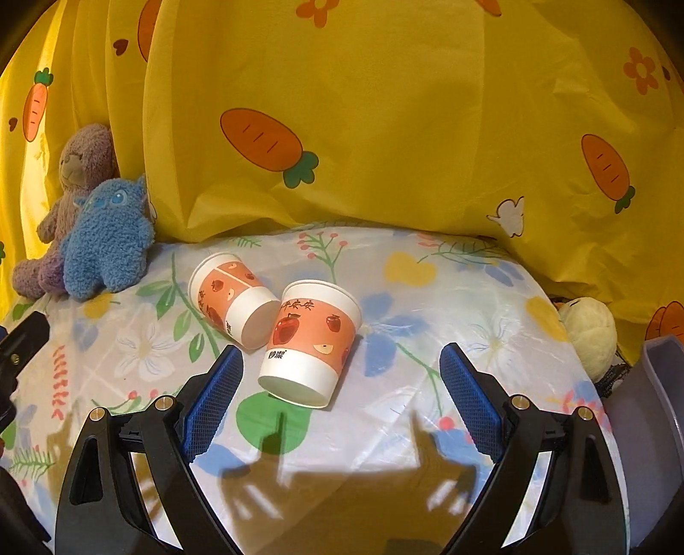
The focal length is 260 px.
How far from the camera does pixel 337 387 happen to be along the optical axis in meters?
0.202

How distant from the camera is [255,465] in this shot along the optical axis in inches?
5.72

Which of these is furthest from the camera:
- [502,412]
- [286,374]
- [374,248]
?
[374,248]

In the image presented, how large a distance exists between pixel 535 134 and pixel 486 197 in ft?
0.431

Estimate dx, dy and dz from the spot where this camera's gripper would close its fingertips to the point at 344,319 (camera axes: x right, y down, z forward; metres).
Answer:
(0.002, -0.007, 0.064)

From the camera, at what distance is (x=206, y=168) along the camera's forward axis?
1.054 feet

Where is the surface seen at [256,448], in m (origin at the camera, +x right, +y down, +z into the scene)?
(-0.060, 0.123, 0.156)

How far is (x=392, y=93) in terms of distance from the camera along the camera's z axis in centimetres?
22.6

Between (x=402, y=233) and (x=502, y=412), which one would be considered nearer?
(x=502, y=412)

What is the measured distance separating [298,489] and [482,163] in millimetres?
334

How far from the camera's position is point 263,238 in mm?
372

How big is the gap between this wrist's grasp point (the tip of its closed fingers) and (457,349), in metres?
0.056

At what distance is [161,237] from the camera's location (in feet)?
1.182

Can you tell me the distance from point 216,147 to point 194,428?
14.72 inches

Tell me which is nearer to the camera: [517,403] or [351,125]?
[517,403]

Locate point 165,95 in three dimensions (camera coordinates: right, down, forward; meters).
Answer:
(-0.205, -0.216, 0.202)

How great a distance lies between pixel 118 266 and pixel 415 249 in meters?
0.419

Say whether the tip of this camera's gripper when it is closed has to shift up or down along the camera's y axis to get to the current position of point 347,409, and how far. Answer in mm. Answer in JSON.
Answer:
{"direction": "down", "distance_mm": 63}

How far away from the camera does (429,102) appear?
0.696 ft

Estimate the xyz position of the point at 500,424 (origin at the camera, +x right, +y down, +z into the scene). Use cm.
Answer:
(4.9, 4.4, 6.1)

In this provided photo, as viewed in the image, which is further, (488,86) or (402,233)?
(402,233)

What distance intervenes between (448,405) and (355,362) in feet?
0.292

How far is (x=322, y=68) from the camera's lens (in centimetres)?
25.1

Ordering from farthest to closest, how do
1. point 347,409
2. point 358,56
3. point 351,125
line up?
point 351,125
point 358,56
point 347,409

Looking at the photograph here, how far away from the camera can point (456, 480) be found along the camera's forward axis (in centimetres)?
13.1

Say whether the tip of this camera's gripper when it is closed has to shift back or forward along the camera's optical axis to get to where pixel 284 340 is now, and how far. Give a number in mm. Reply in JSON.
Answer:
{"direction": "forward", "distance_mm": 44}

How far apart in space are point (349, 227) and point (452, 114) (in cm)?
21.2
